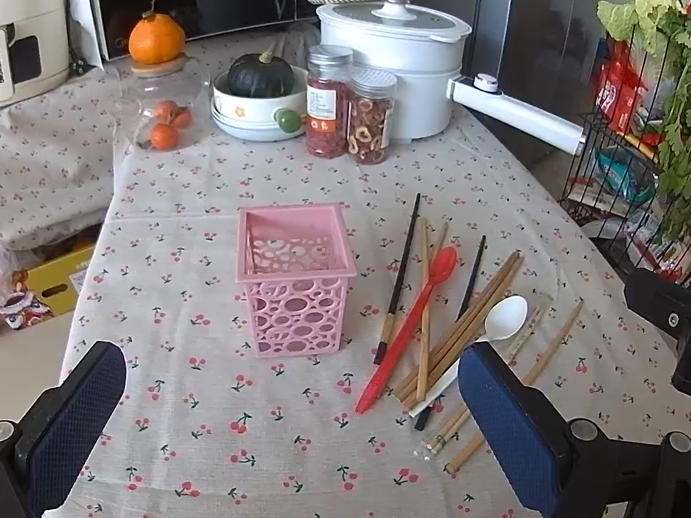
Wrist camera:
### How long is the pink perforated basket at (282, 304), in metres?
about 0.119 m

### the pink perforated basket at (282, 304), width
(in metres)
about 0.071 m

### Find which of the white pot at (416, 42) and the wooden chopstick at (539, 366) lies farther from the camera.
the white pot

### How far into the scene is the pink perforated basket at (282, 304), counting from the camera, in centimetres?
about 27.4 cm

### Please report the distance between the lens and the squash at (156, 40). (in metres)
about 0.478 m

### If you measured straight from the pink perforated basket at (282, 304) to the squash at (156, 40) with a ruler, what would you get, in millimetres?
about 413 mm

